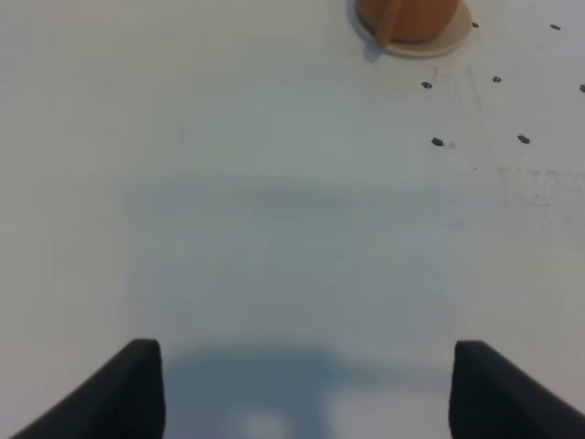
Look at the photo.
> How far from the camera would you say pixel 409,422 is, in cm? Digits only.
32
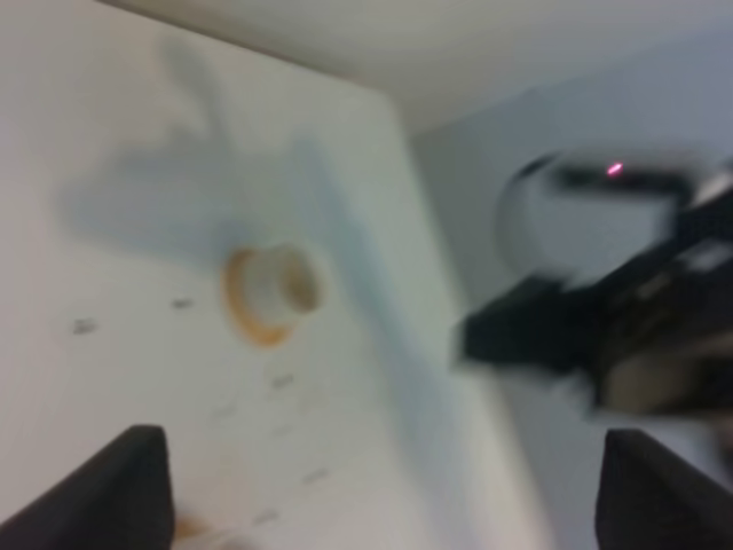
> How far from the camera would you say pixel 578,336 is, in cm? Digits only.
31
